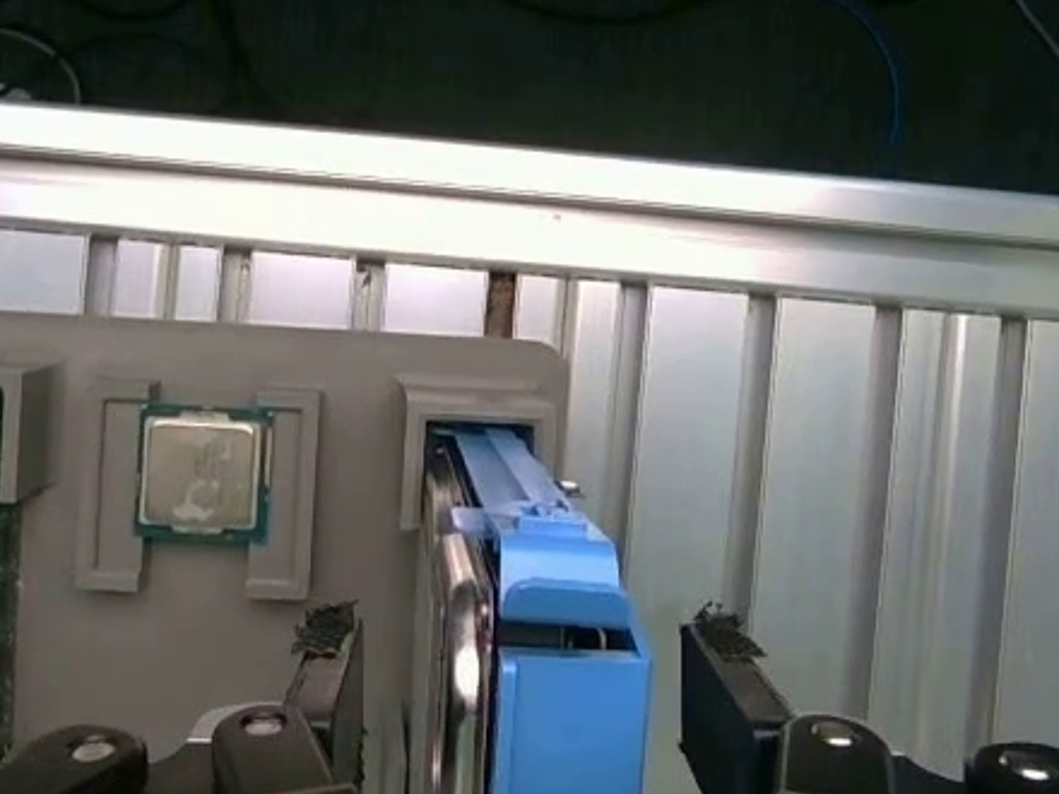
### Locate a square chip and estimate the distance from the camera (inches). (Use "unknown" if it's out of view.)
column 203, row 470, 10 inches

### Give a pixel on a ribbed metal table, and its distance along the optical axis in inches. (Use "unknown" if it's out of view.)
column 860, row 410, 11 inches

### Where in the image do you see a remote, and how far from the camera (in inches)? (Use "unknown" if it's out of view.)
unknown

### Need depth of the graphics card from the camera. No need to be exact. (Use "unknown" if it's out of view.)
unknown

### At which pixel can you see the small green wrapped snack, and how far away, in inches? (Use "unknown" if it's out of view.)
unknown

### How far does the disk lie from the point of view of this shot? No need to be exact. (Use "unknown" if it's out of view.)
~5 inches.

